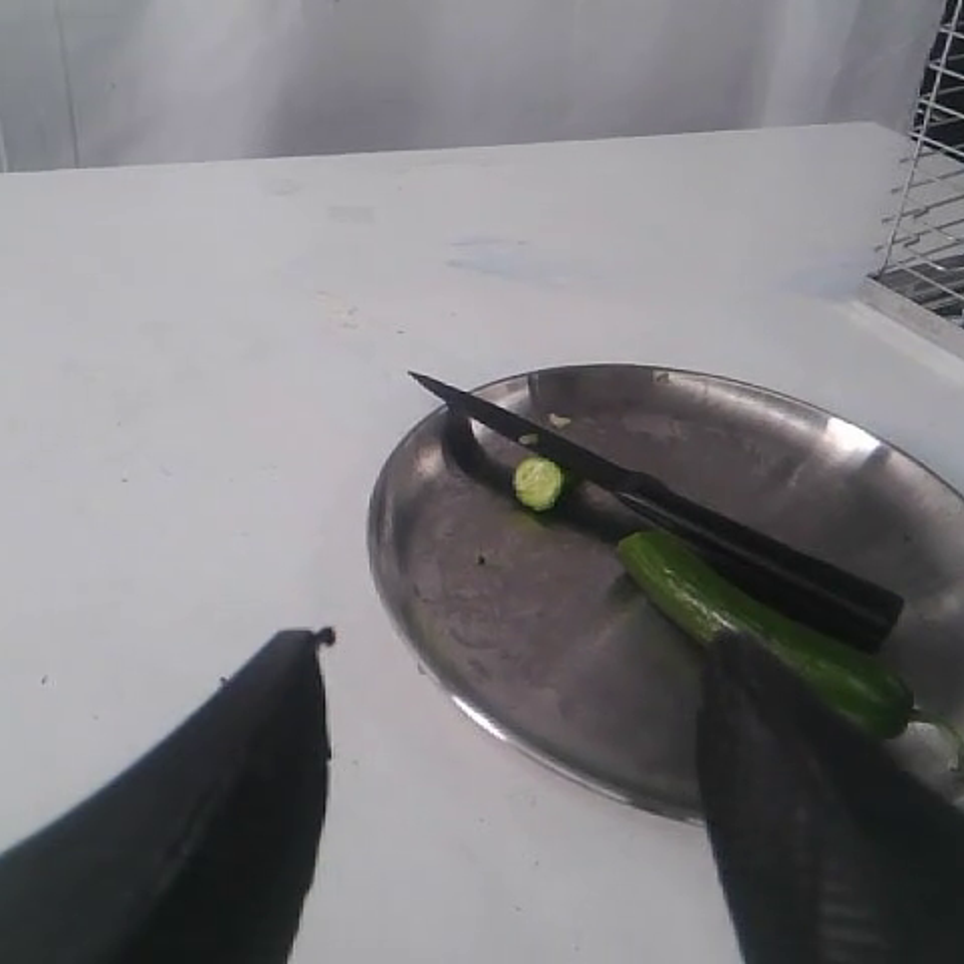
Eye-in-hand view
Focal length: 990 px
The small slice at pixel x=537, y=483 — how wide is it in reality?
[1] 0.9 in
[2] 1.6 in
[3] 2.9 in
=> [1]
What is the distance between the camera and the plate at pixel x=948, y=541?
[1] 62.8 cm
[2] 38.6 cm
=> [2]
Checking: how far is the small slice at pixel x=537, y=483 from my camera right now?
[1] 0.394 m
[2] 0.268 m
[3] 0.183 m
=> [1]
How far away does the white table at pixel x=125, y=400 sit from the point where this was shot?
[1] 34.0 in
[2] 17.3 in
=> [2]
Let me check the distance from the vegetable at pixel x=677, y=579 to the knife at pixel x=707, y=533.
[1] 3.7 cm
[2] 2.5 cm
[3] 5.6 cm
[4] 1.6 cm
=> [1]
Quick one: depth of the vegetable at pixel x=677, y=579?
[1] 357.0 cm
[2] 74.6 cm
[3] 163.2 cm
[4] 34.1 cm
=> [4]
